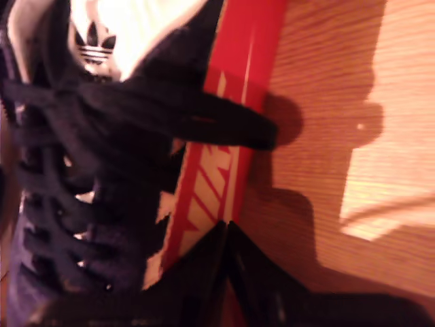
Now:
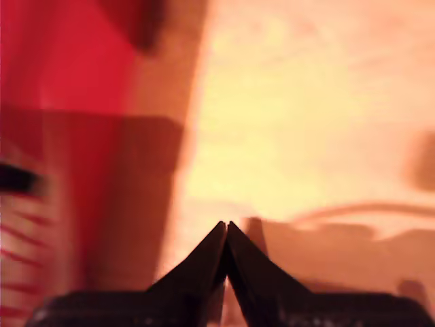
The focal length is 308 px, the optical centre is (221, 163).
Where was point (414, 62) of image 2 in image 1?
out of view
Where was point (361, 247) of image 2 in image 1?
out of view
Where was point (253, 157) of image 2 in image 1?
out of view
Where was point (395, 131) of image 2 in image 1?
out of view
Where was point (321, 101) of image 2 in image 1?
out of view
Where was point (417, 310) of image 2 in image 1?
on the gripper
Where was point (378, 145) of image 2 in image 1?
out of view
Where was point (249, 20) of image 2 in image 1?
out of view
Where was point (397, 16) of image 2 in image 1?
out of view
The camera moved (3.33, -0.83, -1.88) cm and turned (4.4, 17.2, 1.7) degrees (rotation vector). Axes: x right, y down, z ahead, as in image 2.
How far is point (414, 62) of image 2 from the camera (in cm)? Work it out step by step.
Same point in image 1: out of view, so can't triangulate
Depth ≈ 14.1 cm
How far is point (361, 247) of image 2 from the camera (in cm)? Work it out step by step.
Same point in image 1: out of view, so can't triangulate
Depth ≈ 13.1 cm
